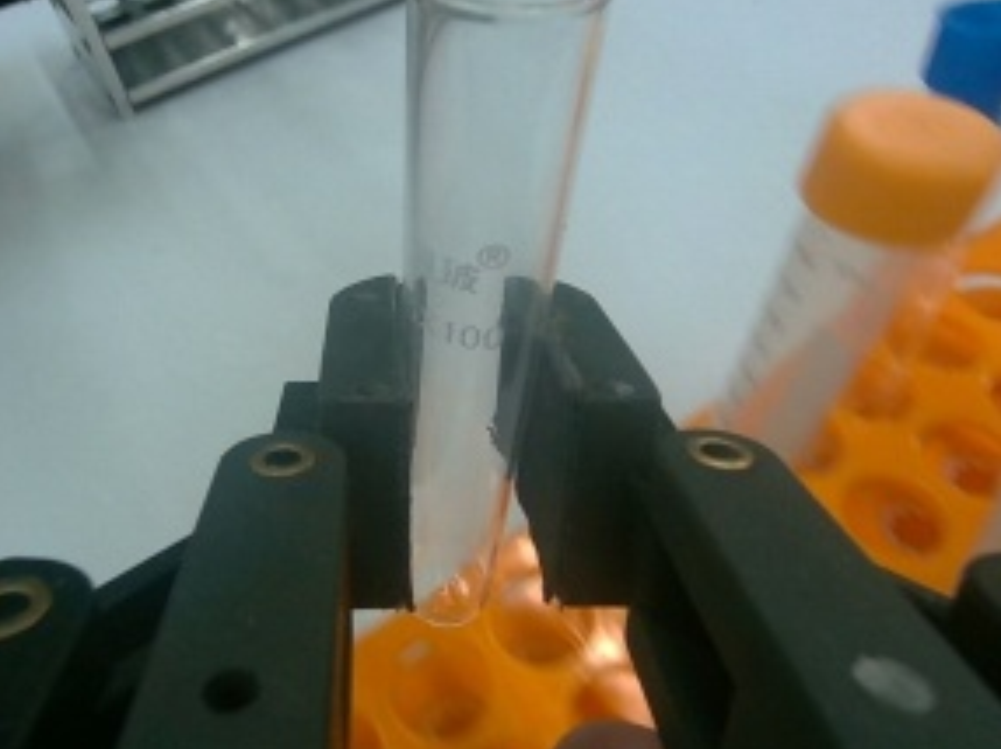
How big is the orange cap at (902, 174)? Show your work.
Real size ≈ 2.0 cm
Opposite edges: (873, 240), (936, 100)
Size in pixels = √((936 - 873)² + (240 - 100)²) = 154 px
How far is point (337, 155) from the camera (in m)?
0.343
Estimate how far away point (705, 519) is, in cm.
6.4
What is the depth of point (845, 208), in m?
0.095
